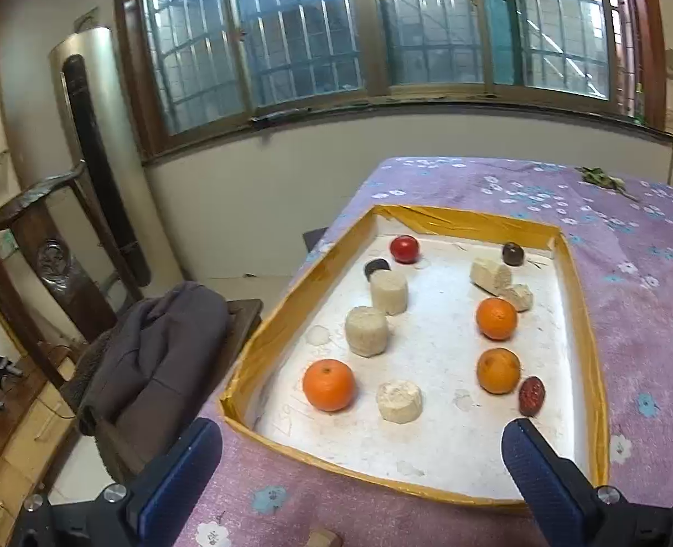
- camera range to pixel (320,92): 152.5 cm
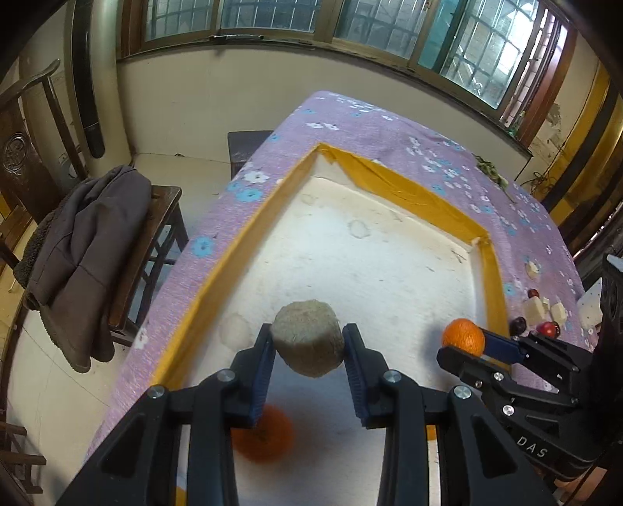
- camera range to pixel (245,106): 108.9 cm
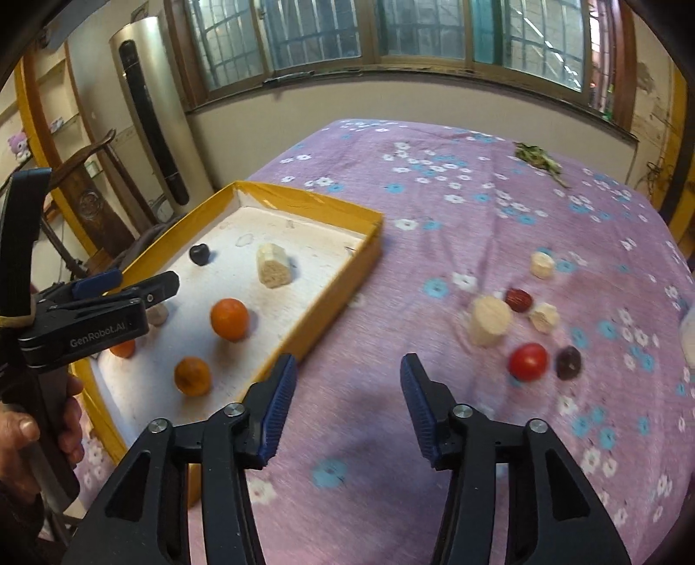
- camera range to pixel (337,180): 38.2 cm
